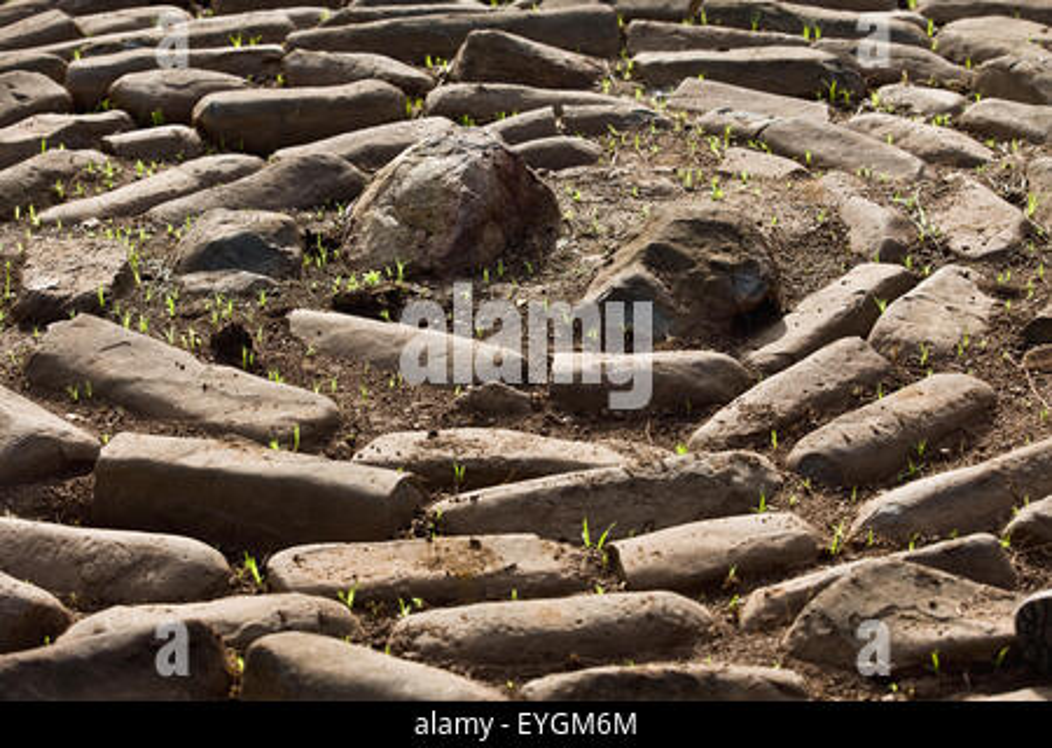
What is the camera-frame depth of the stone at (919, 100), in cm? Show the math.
Edges: (873, 94), (964, 108)
Physical size across the view ≈ 30.3 cm
Size in pixels = √((964 − 873)² + (108 − 94)²) = 92 px
Focal length ≈ 1830 px
Depth = focal length × physical size ÷ size in pixels = 1830 × 30.3 ÷ 92 = 602.7 cm
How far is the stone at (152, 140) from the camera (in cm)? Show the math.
Edges: (102, 148), (203, 141)
Physical size across the view ≈ 32.4 cm
Size in pixels = √((203 − 102)² + (148 − 141)²) = 101 px
Depth = focal length × physical size ÷ size in pixels = 1830 × 32.4 ÷ 101 = 587.0 cm
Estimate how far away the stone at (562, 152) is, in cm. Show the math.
Edges: (521, 158), (601, 147)
Physical size across the view ≈ 24.7 cm
Size in pixels = √((601 − 521)² + (158 − 147)²) = 81 px
Depth = focal length × physical size ÷ size in pixels = 1830 × 24.7 ÷ 81 = 558.0 cm
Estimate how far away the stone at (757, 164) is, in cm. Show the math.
Edges: (722, 158), (807, 174)
Physical size across the view ≈ 26.1 cm
Size in pixels = √((807 − 722)² + (174 − 158)²) = 86 px
Depth = focal length × physical size ÷ size in pixels = 1830 × 26.1 ÷ 86 = 555.4 cm
